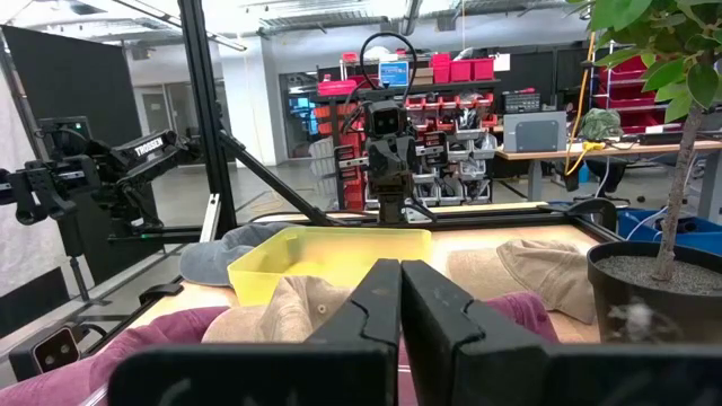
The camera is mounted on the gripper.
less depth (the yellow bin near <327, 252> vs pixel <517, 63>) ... yellow bin near <327, 252>
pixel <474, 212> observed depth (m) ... 0.83
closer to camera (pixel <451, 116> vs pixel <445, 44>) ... pixel <451, 116>
